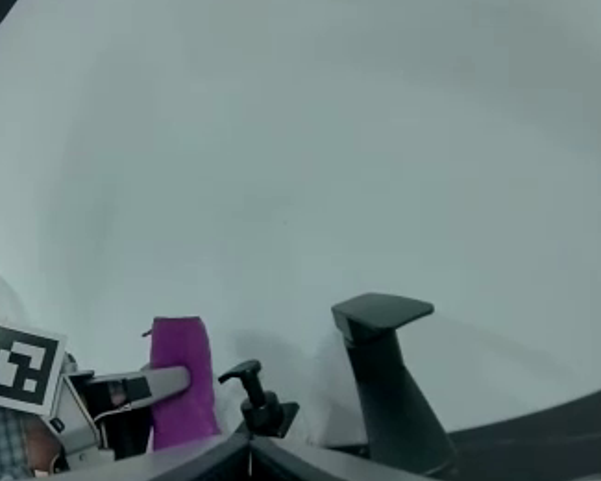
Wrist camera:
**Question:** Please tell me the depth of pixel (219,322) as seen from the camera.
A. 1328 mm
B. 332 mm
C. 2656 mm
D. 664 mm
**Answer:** B. 332 mm

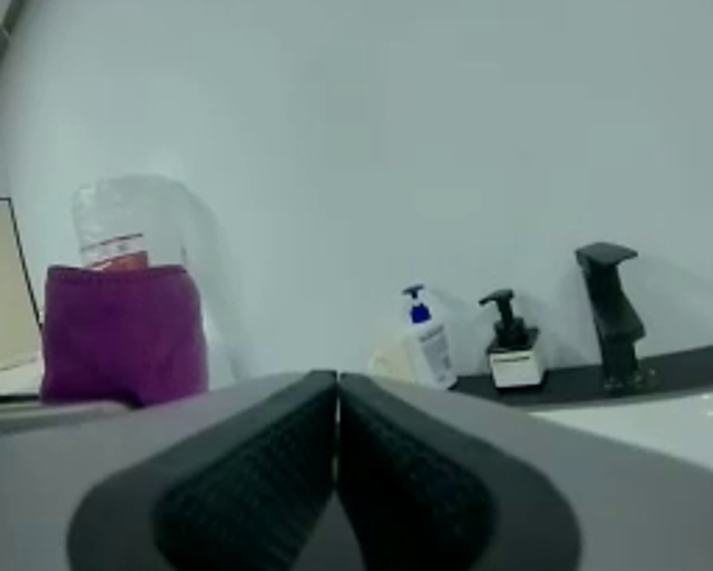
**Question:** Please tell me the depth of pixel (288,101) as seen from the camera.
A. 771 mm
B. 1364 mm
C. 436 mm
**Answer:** A. 771 mm

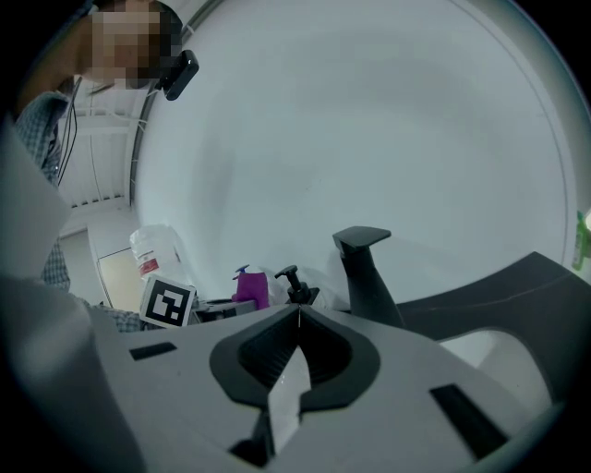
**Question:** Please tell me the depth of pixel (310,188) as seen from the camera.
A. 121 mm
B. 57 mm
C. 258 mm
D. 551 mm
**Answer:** C. 258 mm

